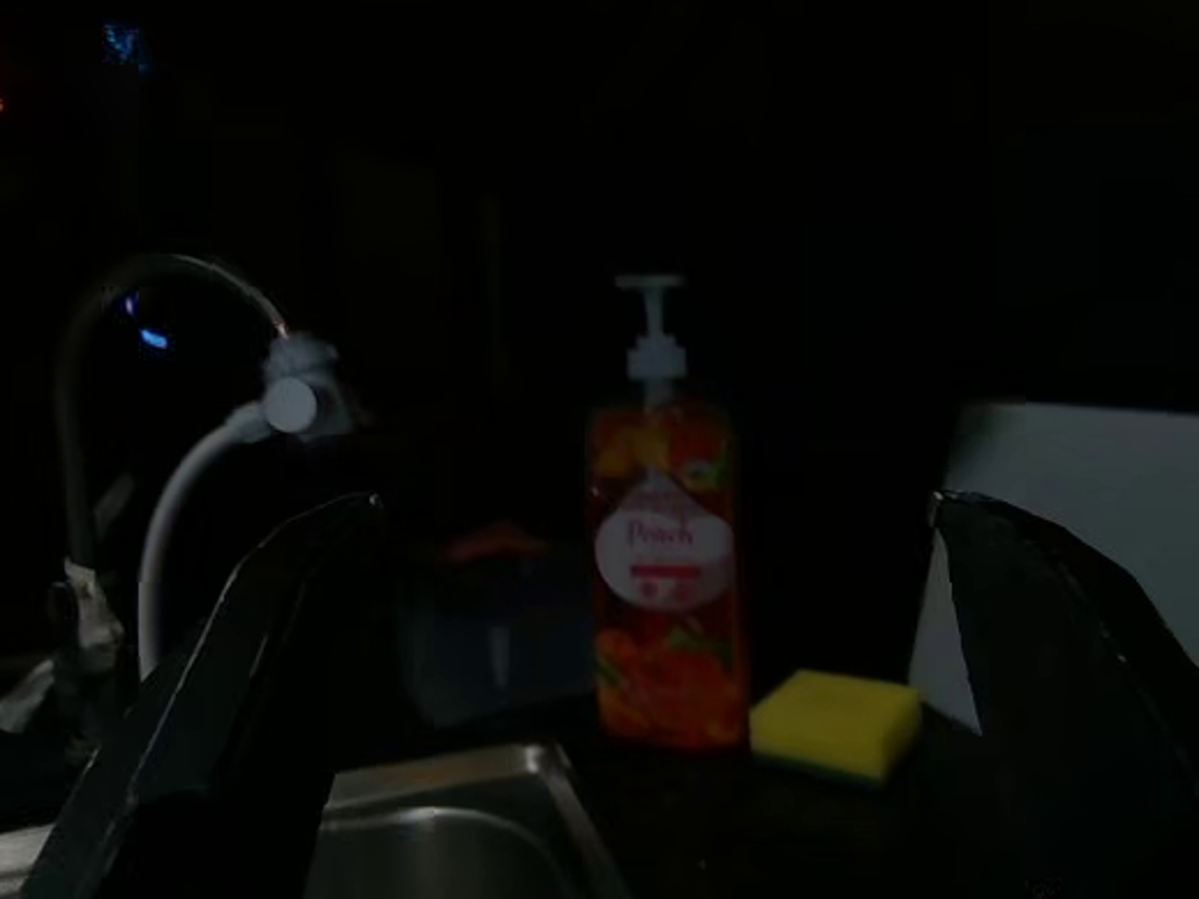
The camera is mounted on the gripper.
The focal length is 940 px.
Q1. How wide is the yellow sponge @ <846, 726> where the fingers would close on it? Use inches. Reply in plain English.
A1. Measured across, the yellow sponge @ <846, 726> comes to 3.1 in.

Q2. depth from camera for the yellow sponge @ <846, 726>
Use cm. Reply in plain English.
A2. From where the picture was taken, the yellow sponge @ <846, 726> is about 48.4 cm away.

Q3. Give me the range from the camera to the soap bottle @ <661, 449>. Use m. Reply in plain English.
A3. Seen from the camera, the soap bottle @ <661, 449> lies at a depth of 0.498 m.

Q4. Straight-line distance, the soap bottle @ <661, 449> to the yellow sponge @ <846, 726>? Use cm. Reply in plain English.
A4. Measured in 3D, the distance from the soap bottle @ <661, 449> to the yellow sponge @ <846, 726> is 17.3 cm.

